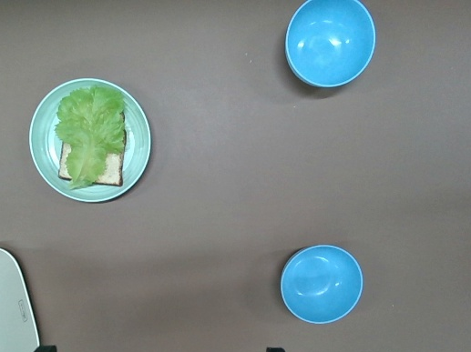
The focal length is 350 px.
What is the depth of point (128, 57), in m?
0.58
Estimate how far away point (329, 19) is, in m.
0.55
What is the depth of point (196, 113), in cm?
58.7
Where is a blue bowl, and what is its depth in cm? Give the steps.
Position in the image: (331, 38)
Endpoints: (285, 43), (374, 43)
Size in pixels = 374 - 285 = 89 px
True size ≈ 13.1 cm
Distance from the camera = focal length * true size / size in pixels = 350 * 13.1 / 89 = 51.5 cm
